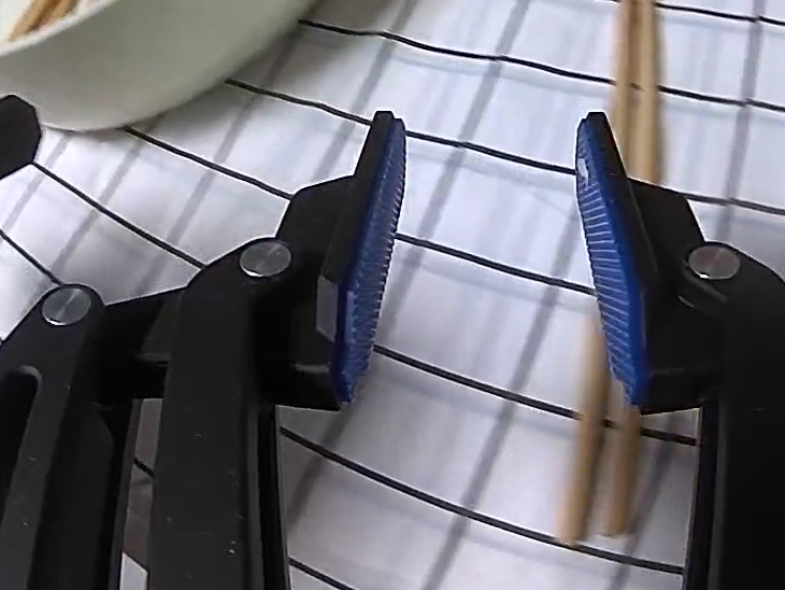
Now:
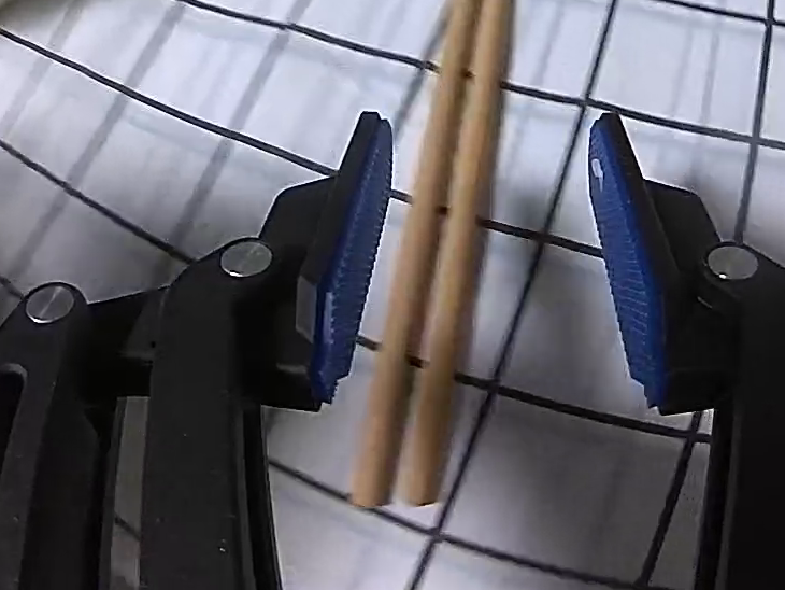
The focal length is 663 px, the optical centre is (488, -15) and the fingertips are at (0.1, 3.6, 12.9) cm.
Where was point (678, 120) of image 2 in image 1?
out of view
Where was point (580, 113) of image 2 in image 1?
[725, 211]
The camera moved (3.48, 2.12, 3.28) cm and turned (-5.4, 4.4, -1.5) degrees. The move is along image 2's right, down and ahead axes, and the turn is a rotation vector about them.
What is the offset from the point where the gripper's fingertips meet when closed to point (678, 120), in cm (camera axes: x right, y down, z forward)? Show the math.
Same point in image 1: out of view, so can't triangulate
Depth by eye ≈ 17.0 cm
Right of the camera ≈ 5.1 cm
Down from the camera ≈ 3.6 cm
From the fingertips = (right, down, depth) - fingertips = (5.1, 3.6, 17.0) - (0.1, 3.6, 12.9) = (5.0, 0.0, 4.1) cm
Between the fingers? no
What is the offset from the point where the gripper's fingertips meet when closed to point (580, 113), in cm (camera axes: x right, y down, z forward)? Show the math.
Same point in image 1: (725, 211)
Lens distortion: too large to triangulate
Depth by eye ≈ 17.5 cm
Right of the camera = (x - centre x) · depth / focal length = (580 - 488) · 17.5 / 663 = 2.4 cm
Down from the camera = (y - centre y) · depth / focal length = (113 - (-15)) · 17.5 / 663 = 3.4 cm
From the fingertips = (right, down, depth) - fingertips = (2.4, 3.4, 17.5) - (0.1, 3.6, 12.9) = (2.3, -0.2, 4.6) cm
Between the fingers? no
